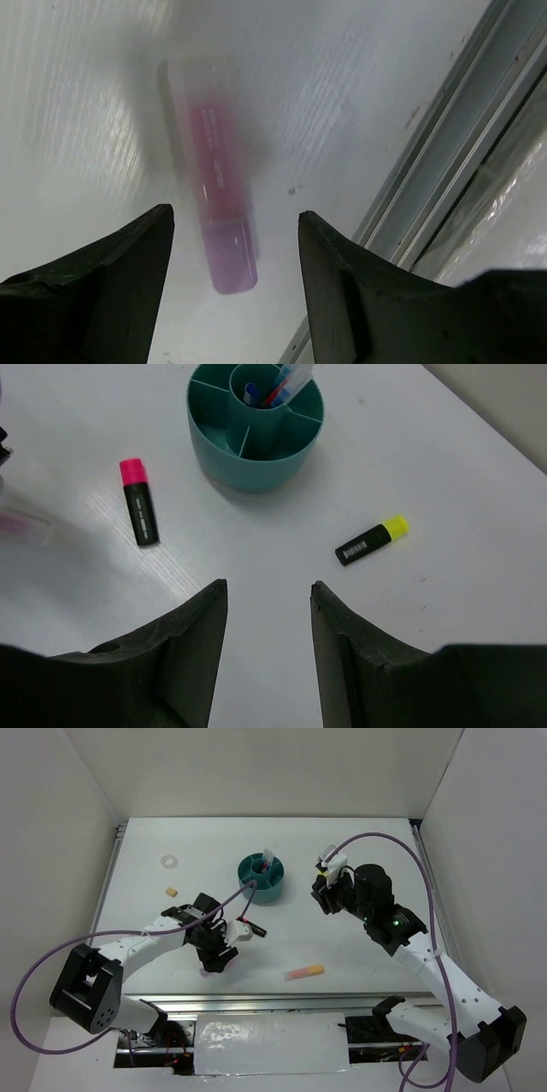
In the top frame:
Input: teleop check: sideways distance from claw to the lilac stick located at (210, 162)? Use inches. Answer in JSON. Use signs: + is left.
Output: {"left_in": 0.5}
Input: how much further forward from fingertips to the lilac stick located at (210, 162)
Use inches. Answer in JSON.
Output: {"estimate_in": 1.2}
